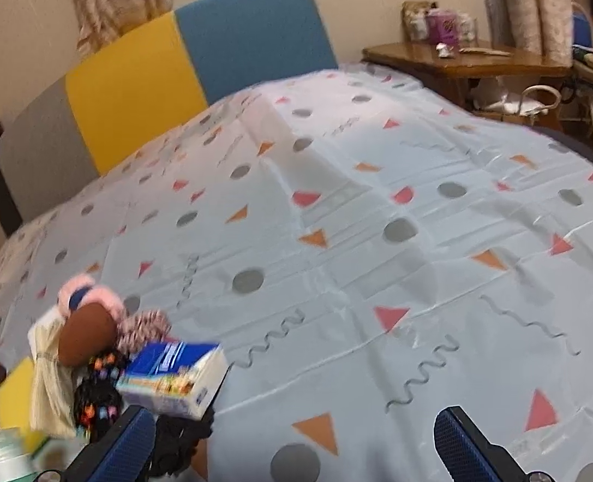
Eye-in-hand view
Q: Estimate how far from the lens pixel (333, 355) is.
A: 21.8 centimetres
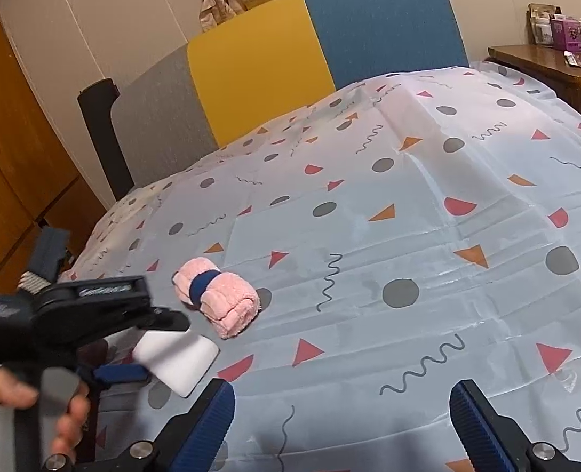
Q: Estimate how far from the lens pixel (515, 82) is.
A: 55.6 centimetres
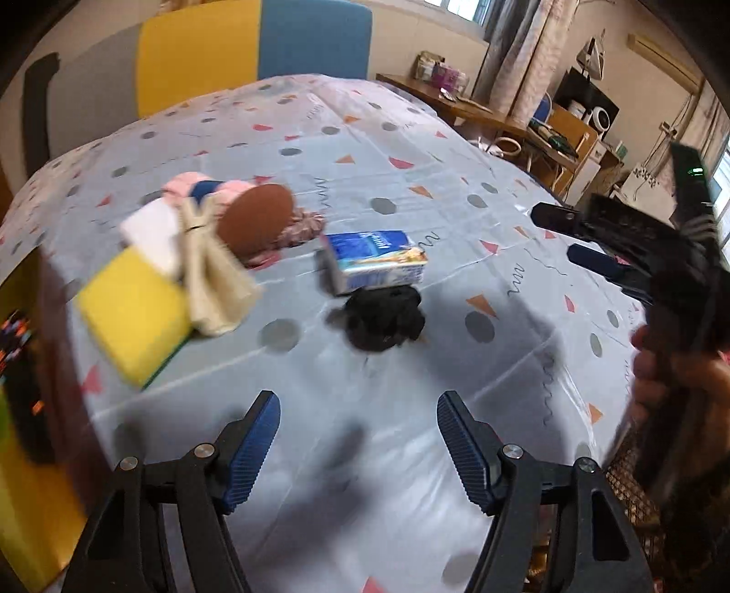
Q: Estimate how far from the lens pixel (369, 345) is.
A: 20.2 centimetres
